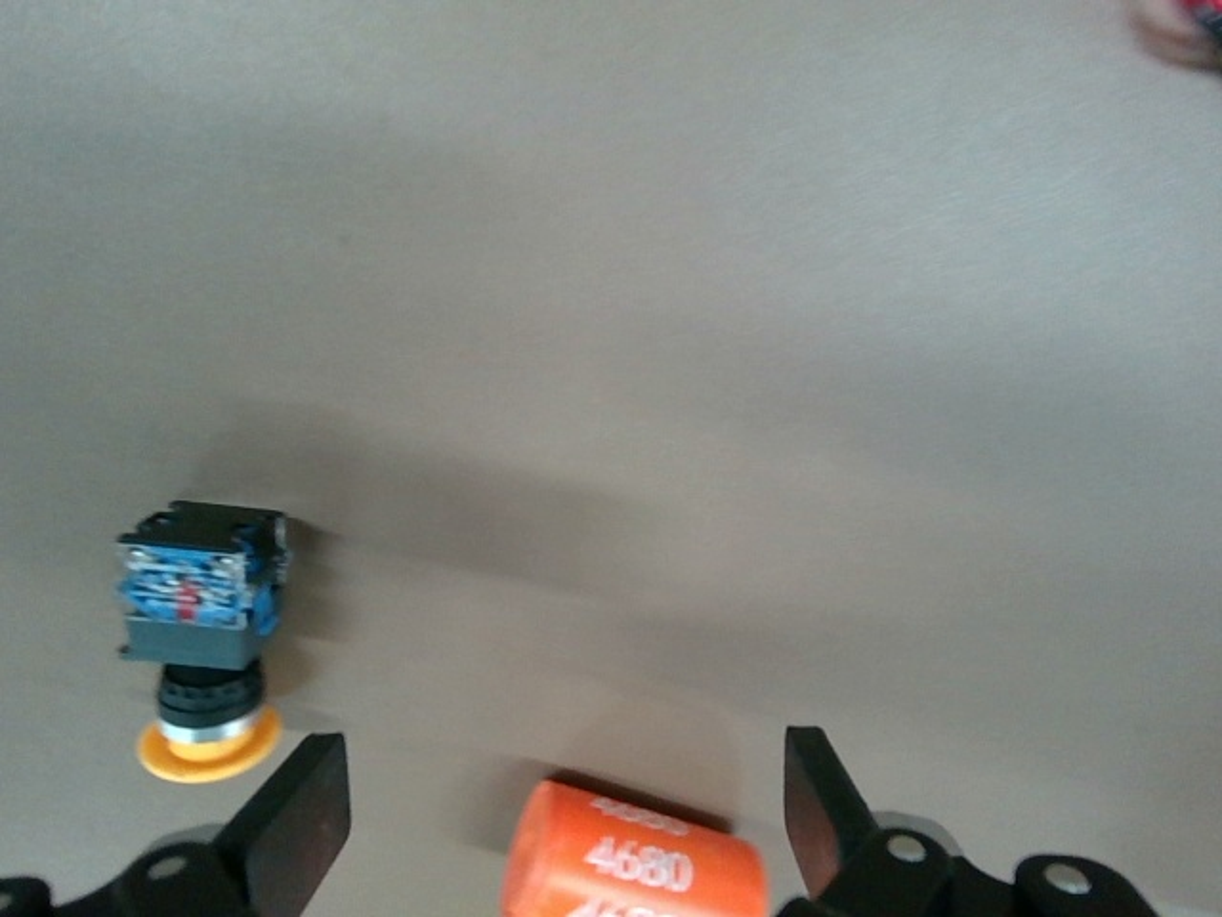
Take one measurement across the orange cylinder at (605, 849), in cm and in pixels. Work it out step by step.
Physical span ≈ 8.4 cm
Endpoints: (512, 849), (753, 849)
Span in the image = 753 − 512 = 241 px
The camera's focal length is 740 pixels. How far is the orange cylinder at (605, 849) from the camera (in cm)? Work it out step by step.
Distance from the camera = focal length × physical span ÷ span in the image = 740 × 8.4 ÷ 241 = 25.8 cm
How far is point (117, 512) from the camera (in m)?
0.225
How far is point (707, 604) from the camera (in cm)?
24.1
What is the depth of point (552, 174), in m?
0.192
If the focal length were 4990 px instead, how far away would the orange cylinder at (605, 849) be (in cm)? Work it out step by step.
Distance from the camera = focal length × physical span ÷ span in the image = 4990 × 8.4 ÷ 241 = 173.9 cm
